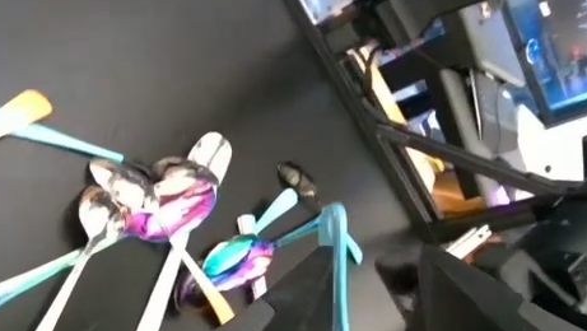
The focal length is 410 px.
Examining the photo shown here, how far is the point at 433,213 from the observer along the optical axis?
0.705 m

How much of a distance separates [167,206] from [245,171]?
0.113m

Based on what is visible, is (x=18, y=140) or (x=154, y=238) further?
(x=154, y=238)

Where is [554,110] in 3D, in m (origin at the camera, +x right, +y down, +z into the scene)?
(2.073, -0.444, 3.087)

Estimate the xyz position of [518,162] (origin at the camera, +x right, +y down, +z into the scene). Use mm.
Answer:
(660, -10, 1143)

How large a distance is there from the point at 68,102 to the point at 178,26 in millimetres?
145

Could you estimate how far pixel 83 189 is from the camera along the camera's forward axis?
11.55 inches

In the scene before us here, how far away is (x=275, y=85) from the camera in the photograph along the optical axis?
19.60 inches

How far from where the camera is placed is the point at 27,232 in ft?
0.857

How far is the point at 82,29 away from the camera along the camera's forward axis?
13.10 inches

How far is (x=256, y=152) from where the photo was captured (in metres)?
0.436

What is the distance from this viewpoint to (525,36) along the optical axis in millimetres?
2398

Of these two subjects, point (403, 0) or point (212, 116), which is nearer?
point (212, 116)

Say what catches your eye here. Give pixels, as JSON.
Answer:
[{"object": "teal spoon", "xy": [336, 274]}]

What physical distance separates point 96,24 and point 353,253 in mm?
353

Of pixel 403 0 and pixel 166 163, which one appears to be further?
pixel 403 0

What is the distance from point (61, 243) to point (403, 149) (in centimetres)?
53.5

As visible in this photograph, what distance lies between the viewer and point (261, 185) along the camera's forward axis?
42.5 cm
